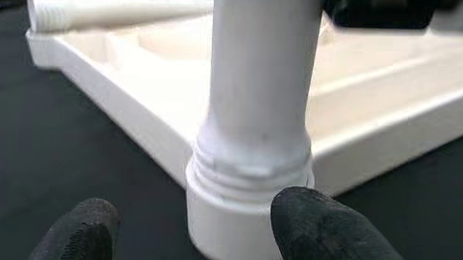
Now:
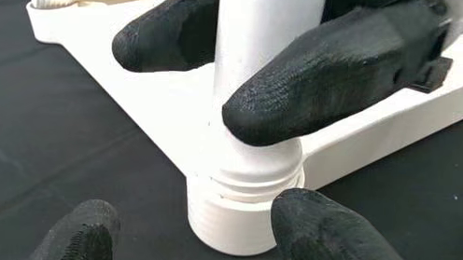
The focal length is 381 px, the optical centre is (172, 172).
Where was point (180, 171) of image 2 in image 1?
[182, 186]
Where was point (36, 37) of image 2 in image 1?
[35, 62]
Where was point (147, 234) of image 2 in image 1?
[148, 251]
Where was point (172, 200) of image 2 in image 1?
[174, 217]
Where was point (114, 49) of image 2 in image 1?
moved
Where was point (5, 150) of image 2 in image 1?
out of view
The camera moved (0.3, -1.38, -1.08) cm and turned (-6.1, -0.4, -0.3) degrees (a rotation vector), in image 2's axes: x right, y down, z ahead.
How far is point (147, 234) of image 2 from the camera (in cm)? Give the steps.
In image 1: (148, 251)
Lens distortion: small
With the camera's turn undone = (148, 251) rotated by (6.1, 0.4, 0.3) degrees = (151, 209)
Disparity in y = 209 - 234 = -25 px
Pixels from centre = 209 - 172 = 37 px
Depth = (focal length * move down - pixels from centre * move ahead) / disparity = (381 * (-1.38) - 37 * (-1.08)) / (-25) = (-525.78 - (-39.96)) / (-25) = -485.82 / (-25) = 19.4 cm
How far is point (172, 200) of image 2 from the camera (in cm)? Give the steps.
In image 1: (174, 217)
Lens distortion: small
With the camera's turn undone = (174, 217) rotated by (6.1, 0.4, 0.3) degrees = (177, 176)
Disparity in y = 176 - 200 = -24 px
Pixels from centre = 176 - 172 = 4 px
Depth = (focal length * move down - pixels from centre * move ahead) / disparity = (381 * (-1.38) - 4 * (-1.08)) / (-24) = (-525.78 - (-4.32)) / (-24) = -521.46 / (-24) = 21.7 cm
